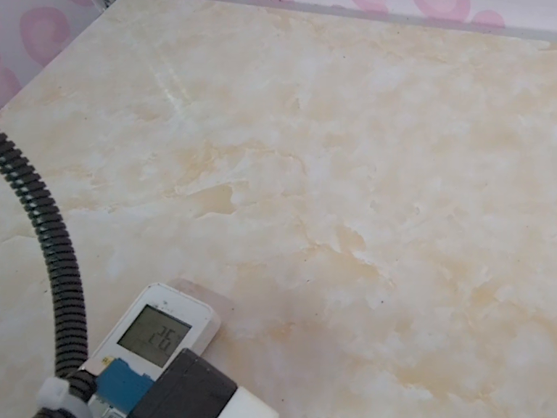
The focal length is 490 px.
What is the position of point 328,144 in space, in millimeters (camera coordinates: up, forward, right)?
(46, 393, 42)

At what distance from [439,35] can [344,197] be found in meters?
0.184

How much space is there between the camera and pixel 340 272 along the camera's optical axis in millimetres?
316

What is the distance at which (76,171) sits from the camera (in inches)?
18.44

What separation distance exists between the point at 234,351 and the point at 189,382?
4.73 inches

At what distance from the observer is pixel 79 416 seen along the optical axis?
0.183m

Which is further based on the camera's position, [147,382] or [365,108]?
[365,108]

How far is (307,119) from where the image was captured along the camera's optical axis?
41.9cm

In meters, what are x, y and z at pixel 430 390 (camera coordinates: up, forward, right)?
(-0.092, 0.247, 0.081)

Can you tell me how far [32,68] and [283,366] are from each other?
0.506 meters

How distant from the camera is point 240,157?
41.7cm

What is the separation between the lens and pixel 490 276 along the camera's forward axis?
0.274 metres

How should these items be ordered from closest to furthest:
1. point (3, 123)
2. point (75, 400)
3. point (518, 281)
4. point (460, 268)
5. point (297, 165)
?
point (75, 400) < point (518, 281) < point (460, 268) < point (297, 165) < point (3, 123)

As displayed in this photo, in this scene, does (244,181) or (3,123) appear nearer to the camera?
(244,181)

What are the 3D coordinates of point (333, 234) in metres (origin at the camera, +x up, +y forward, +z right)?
(-0.017, 0.338, 0.038)

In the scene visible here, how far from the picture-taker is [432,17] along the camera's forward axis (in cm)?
48.1

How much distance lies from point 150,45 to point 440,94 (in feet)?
0.988

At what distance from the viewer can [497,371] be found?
0.238 m

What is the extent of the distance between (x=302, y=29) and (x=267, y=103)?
9.8 centimetres

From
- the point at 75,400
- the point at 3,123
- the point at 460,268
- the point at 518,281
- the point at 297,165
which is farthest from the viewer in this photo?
the point at 3,123

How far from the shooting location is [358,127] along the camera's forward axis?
0.395 metres

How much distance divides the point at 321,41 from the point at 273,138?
11.9 centimetres

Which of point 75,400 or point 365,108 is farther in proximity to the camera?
point 365,108
